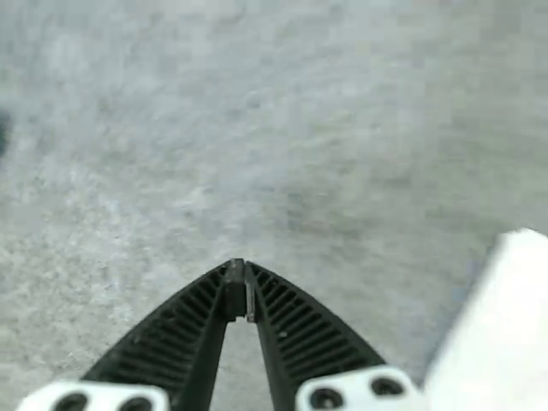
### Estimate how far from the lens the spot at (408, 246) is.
The depth is 15.9 centimetres.

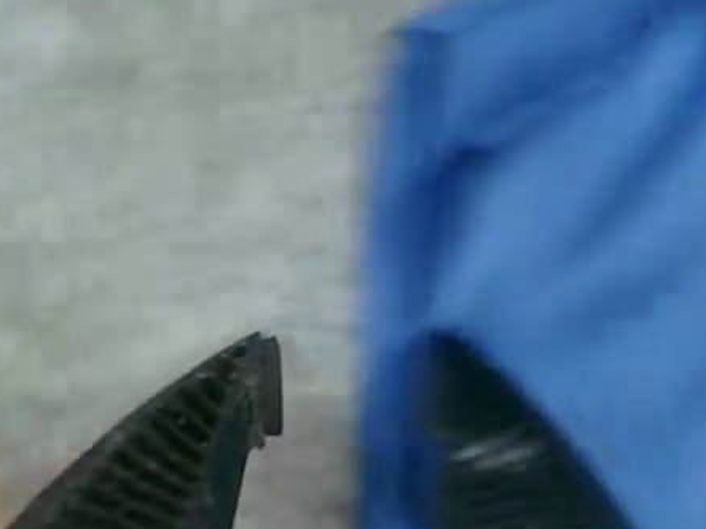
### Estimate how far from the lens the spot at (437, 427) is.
The depth is 10.3 centimetres.

